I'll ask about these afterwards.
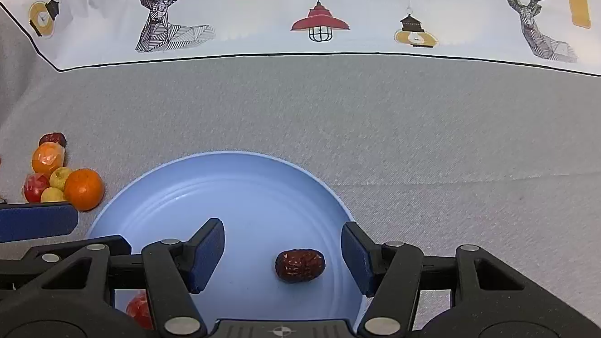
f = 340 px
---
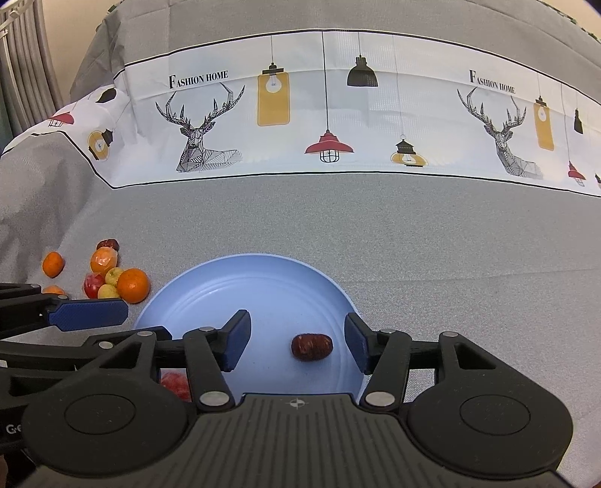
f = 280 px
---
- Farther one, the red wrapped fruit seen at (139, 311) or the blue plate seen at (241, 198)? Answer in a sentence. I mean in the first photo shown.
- Given the red wrapped fruit seen at (139, 311) and the blue plate seen at (241, 198), the farther one from the lens is the blue plate.
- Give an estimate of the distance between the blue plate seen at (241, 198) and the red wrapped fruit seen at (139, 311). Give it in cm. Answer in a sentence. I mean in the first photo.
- The segment joining the blue plate seen at (241, 198) and the red wrapped fruit seen at (139, 311) has a length of 12.4 centimeters.
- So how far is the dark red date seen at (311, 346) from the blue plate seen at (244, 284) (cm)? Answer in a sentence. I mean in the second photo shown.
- The Euclidean distance from the dark red date seen at (311, 346) to the blue plate seen at (244, 284) measures 9.6 centimeters.
